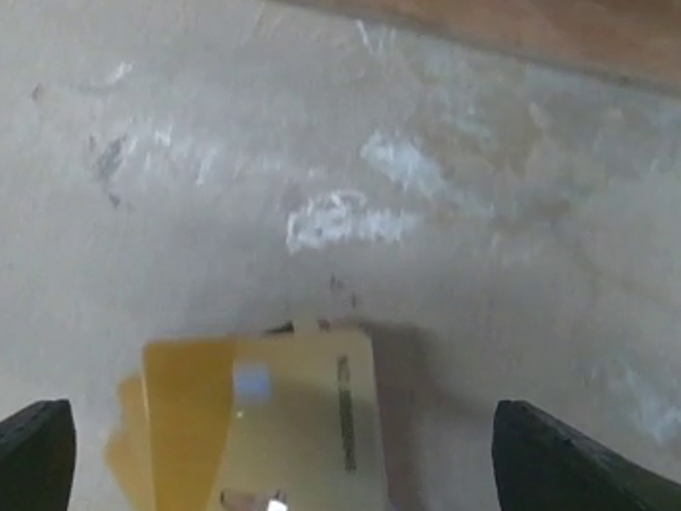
How far away from the viewer does the point at (293,123) sit?
a: 20.9cm b: 35.3cm
a: 20.9cm
Determine the distance from the point at (458,81) to the point at (293,123).
a: 2.4cm b: 4.1cm
b: 4.1cm
how far the point at (630,143) from the point at (107,204)
a: 12.9cm b: 6.5cm c: 25.7cm
a: 12.9cm
Find the distance between the point at (458,81) and the camera.
a: 9.5cm b: 41.4cm c: 19.8cm d: 4.6cm
c: 19.8cm
how far is it the point at (399,417) to the point at (415,227)
a: 4.5cm b: 2.2cm
a: 4.5cm
Which is more close to camera, the point at (630,143) or the point at (107,204)?
a: the point at (630,143) b: the point at (107,204)
a: the point at (630,143)
